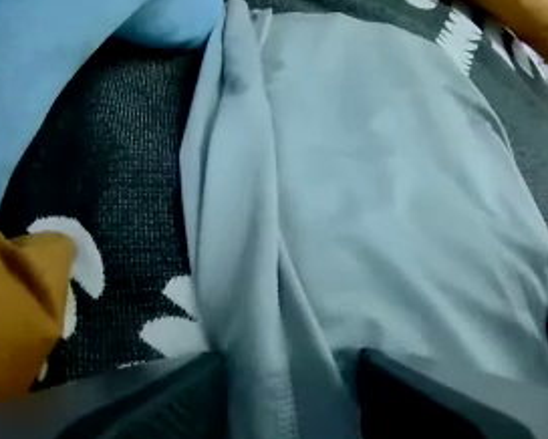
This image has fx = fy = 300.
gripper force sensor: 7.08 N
From the viewpoint of this shot, is the grey fabric at column 393, row 178 under 20 centimetres away? Return a boolean.

true

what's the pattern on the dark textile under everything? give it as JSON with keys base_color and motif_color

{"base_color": "black", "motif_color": "white"}

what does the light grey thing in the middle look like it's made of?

thin, soft fabric

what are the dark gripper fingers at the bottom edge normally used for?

gripping and holding objects

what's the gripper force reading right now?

The gripper force sensor reads 7.08 N.

